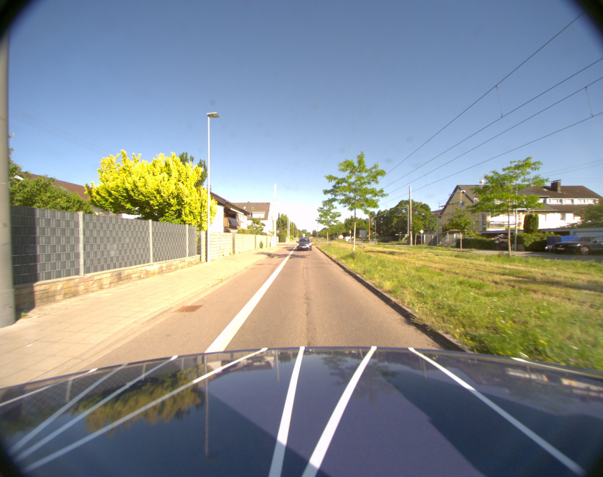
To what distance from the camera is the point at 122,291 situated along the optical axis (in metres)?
6.33

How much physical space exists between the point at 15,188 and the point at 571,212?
63.6 metres

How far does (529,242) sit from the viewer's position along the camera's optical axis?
22217mm

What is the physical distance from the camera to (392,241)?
6311cm

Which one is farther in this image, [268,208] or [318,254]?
[268,208]

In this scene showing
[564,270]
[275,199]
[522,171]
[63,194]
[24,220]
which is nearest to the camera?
[24,220]

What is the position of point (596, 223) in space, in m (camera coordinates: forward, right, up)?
(30.59, 42.50, 2.49)

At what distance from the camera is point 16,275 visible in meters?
4.18

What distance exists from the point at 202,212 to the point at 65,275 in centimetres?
904

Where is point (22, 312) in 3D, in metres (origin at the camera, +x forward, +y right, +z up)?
(4.28, -5.66, -1.44)

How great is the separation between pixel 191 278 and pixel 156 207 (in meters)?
6.29

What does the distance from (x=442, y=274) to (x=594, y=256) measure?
74.4 ft

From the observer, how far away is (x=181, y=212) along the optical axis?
13.5m

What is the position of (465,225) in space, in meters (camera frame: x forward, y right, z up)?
(26.30, 20.20, 1.96)

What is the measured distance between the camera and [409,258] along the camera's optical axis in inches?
607

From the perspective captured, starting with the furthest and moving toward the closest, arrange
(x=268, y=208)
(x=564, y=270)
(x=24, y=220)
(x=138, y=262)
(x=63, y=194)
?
(x=268, y=208) → (x=63, y=194) → (x=564, y=270) → (x=138, y=262) → (x=24, y=220)

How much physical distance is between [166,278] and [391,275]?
350 inches

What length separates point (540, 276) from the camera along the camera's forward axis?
27.7 feet

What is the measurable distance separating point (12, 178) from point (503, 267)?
950 inches

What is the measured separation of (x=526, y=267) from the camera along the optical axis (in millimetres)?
10817

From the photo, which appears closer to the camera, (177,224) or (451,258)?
(177,224)

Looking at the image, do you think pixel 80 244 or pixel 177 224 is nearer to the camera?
pixel 80 244

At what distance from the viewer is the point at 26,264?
447 centimetres
